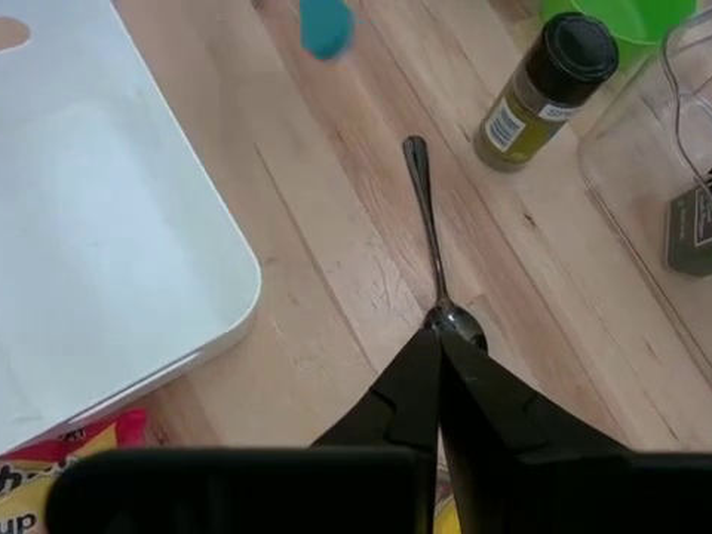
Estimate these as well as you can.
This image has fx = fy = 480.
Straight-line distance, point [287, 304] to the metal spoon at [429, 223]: 10.6cm.
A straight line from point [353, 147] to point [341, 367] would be 14.7cm long.
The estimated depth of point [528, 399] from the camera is 6.9cm.
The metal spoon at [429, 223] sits 31.7cm from the camera.
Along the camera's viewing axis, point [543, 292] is 31.5cm out.
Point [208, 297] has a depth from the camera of 28.6cm.
